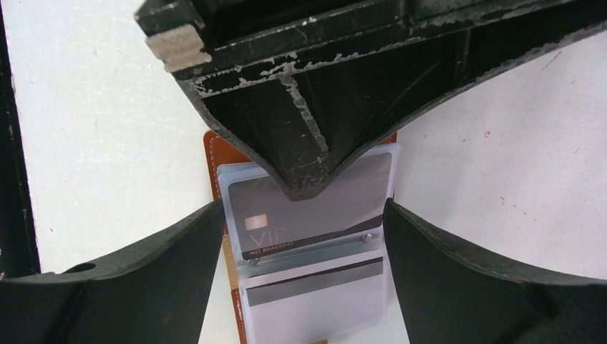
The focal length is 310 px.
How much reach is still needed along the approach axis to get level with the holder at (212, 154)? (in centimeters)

~2 centimeters

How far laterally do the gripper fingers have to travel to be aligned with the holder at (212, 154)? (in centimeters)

4 centimeters to the left

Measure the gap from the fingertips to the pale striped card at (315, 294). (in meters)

~0.07 meters

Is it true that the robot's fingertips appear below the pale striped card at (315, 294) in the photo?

no

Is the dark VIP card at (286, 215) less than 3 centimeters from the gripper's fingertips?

yes

